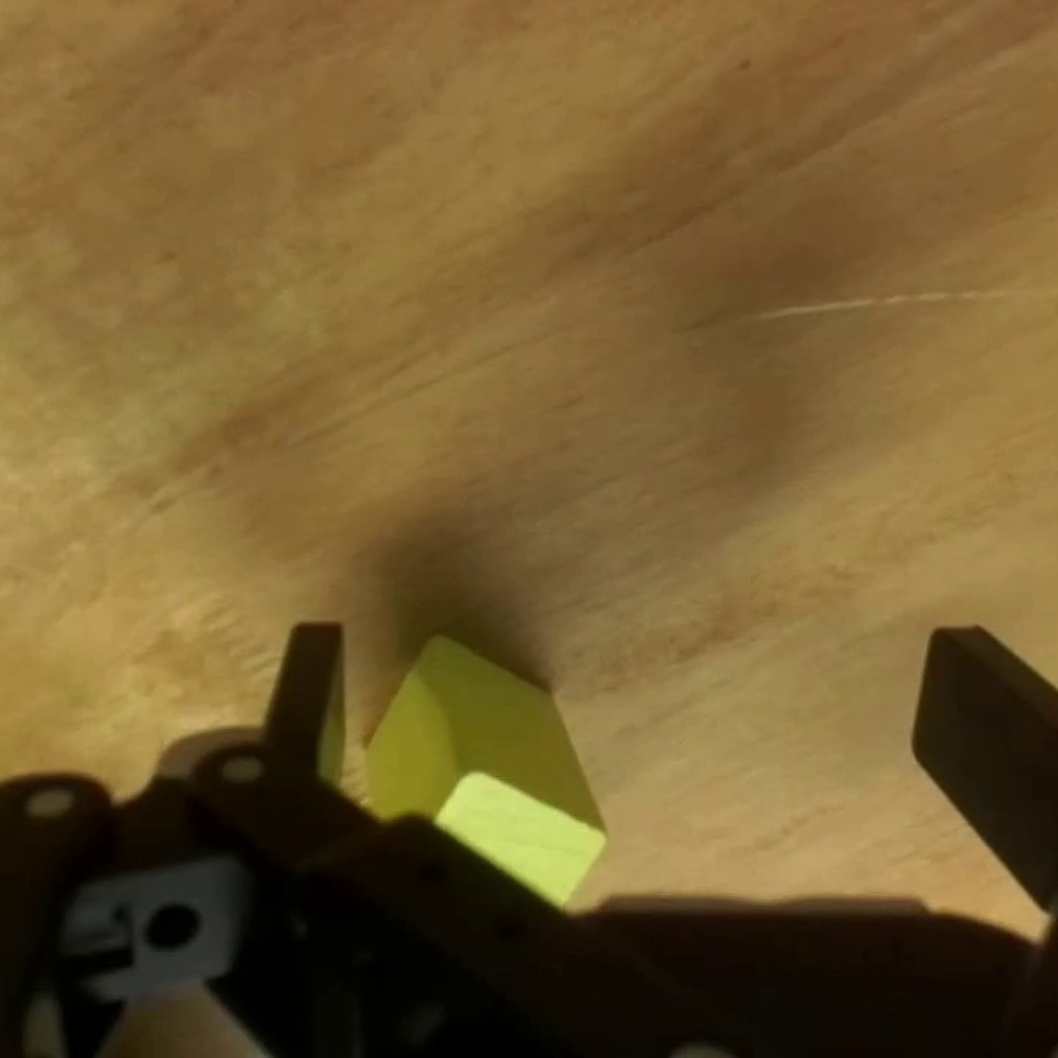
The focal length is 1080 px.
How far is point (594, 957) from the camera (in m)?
0.08
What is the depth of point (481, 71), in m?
0.14
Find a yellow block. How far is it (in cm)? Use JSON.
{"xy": [470, 747], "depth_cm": 15.8}
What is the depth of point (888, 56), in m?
0.15
